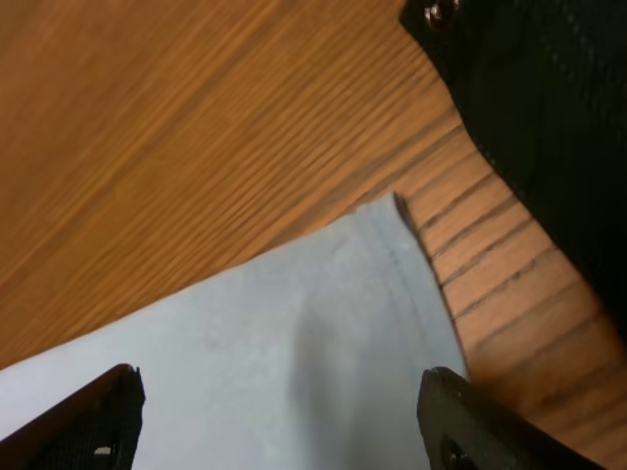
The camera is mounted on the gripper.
Tell me the sideways offset of the black garment @ (572, 72) relative to the end effector. Tell me briefly.
It comes to 0.076 m right.
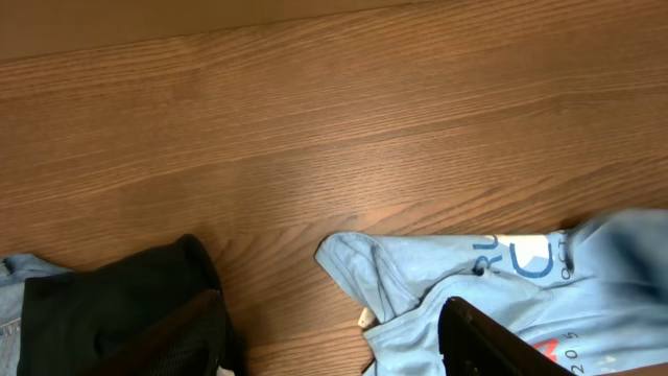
Tell me the sideways offset of the black garment @ (91, 309) relative to the end effector. Tell me briefly.
It comes to 0.192 m left.
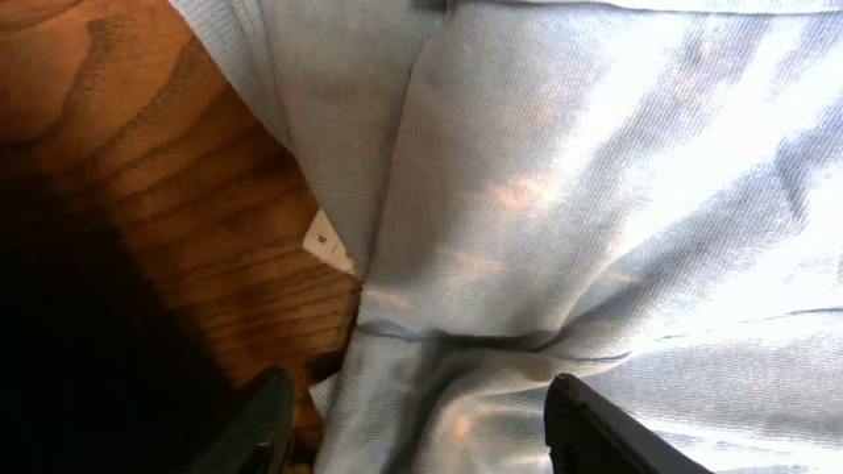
Tell me the sideways offset of the small white tag relative to the end effector. Tell me briefly.
It comes to 0.028 m left.
